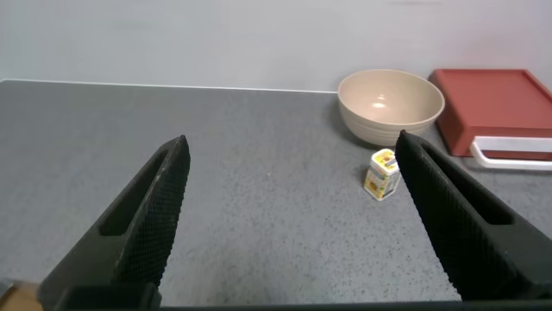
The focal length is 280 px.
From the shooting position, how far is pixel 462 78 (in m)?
0.616

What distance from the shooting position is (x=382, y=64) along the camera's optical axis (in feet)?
2.201

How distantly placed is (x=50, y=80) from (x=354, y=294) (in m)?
1.065

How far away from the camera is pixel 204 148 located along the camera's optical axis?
24.27 inches

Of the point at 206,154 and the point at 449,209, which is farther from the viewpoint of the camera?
the point at 206,154

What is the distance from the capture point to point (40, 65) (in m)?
0.857

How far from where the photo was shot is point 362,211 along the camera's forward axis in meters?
0.474

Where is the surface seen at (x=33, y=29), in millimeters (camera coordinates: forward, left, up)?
(782, 672, 353)

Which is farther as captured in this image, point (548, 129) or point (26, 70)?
point (26, 70)

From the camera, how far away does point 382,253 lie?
16.44 inches

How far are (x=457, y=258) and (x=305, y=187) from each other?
1.443ft

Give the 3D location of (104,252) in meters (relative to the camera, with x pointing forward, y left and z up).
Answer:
(0.067, 0.040, -0.024)

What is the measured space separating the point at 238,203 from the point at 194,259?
0.119 m

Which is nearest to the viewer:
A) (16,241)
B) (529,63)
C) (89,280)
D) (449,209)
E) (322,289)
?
(89,280)

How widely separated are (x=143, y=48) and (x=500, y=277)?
2.833 ft

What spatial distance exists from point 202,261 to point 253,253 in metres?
0.079

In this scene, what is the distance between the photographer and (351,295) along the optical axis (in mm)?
378

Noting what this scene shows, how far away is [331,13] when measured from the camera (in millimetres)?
618

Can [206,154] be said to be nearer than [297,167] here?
No

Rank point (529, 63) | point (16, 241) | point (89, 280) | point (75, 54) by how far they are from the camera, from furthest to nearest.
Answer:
point (75, 54) > point (529, 63) > point (16, 241) > point (89, 280)

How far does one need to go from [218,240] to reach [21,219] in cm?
37.7

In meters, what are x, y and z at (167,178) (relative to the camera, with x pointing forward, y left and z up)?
(0.094, 0.035, -0.008)

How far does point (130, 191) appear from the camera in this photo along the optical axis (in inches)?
3.32
